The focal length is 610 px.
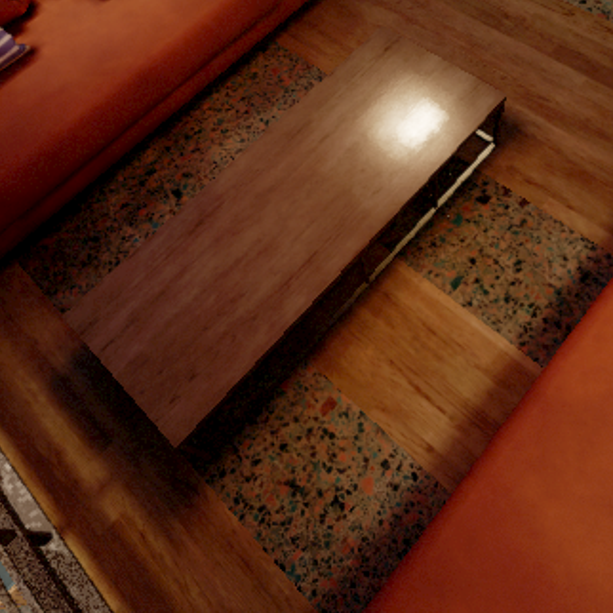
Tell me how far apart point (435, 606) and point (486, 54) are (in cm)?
212

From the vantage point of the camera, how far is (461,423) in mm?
2062

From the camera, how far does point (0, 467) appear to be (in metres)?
2.28

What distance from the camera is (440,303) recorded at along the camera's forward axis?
2202 mm

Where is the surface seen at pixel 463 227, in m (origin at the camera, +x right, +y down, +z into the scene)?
(0.60, -0.31, 2.28)

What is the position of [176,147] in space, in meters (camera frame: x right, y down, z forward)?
(-0.57, -0.71, 2.66)

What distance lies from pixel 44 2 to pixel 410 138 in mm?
1692

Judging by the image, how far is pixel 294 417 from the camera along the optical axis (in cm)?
217

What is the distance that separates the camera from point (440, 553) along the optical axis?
153 cm

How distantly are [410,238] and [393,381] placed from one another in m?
0.53

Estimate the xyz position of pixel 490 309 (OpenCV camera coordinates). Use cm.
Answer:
(65, 0, 216)

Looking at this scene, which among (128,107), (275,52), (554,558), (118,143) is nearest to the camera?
(554,558)

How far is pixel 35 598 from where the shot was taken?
1.83 meters

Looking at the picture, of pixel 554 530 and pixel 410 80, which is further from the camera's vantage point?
pixel 410 80

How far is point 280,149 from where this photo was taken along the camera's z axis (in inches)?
85.4

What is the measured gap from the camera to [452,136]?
206cm

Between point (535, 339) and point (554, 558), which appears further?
point (535, 339)

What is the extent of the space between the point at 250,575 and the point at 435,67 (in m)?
1.82

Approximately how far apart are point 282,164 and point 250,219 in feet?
0.79

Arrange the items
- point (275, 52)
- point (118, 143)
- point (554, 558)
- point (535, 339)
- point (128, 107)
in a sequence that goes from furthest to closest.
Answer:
point (275, 52), point (118, 143), point (128, 107), point (535, 339), point (554, 558)

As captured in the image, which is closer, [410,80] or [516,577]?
[516,577]

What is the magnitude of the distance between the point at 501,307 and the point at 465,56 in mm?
1191

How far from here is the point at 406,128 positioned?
2.10 meters
